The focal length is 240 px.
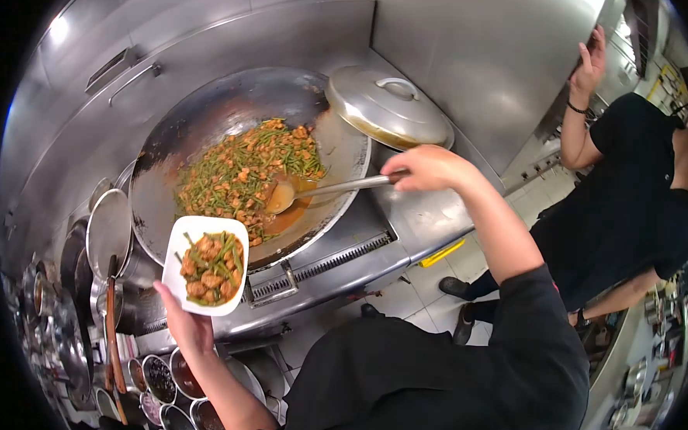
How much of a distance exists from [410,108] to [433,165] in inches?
14.73

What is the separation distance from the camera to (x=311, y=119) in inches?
29.08

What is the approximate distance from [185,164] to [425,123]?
78.0 centimetres

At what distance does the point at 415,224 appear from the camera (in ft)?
2.479

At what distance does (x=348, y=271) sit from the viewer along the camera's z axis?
0.692 metres

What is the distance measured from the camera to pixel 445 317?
1.363m

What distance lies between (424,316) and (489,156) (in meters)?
1.132

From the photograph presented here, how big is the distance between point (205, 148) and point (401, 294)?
1356 mm

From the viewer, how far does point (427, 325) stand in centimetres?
136.5

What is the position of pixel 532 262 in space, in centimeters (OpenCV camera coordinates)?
(28.1, 7.2, 27.0)

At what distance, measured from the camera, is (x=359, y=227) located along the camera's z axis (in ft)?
2.653

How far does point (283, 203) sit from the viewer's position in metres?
0.623

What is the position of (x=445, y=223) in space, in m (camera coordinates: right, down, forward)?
(0.341, 0.030, 0.755)

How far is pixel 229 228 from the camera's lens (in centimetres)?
35.0

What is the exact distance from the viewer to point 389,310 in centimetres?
142.2

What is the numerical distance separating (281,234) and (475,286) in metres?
1.360

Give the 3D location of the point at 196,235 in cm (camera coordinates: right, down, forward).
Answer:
(-25.3, 3.4, 35.1)

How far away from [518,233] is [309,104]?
27.64 inches
